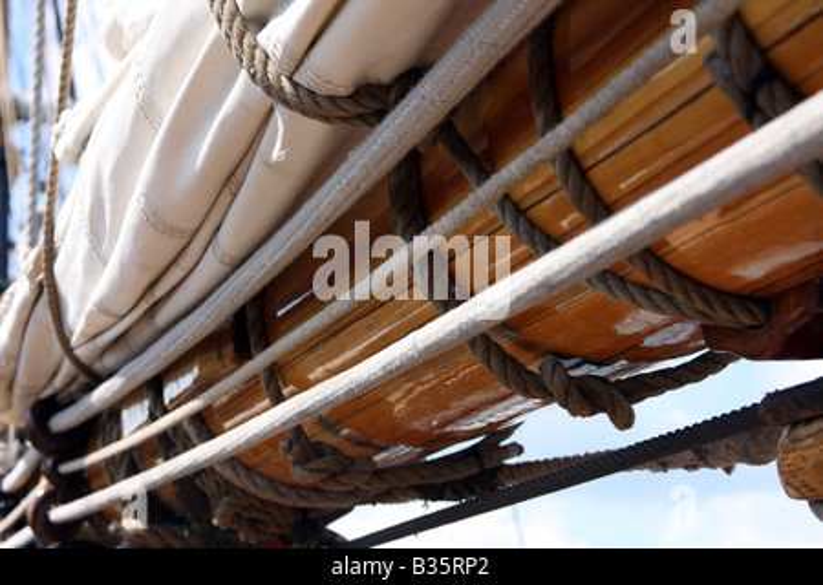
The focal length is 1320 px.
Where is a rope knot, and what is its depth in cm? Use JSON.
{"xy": [586, 395], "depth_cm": 125.7}
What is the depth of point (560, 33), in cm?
113.0
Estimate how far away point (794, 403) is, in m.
1.116
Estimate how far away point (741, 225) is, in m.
1.077
